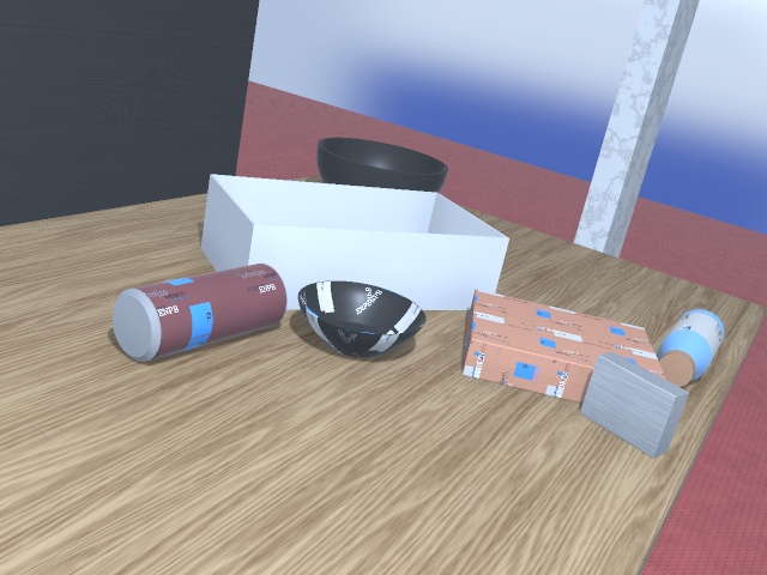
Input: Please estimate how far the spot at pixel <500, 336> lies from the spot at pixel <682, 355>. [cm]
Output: Around 16.6cm
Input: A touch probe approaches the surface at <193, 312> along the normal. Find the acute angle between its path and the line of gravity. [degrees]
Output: Around 60 degrees
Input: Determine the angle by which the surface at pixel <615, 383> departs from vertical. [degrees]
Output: Around 0 degrees
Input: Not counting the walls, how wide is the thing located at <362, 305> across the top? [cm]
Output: Around 10.5cm
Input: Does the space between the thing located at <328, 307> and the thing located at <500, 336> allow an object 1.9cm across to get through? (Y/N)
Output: Y
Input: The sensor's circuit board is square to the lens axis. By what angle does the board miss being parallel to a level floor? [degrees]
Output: Around 70 degrees
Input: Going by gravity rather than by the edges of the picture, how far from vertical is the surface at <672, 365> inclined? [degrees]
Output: Around 0 degrees
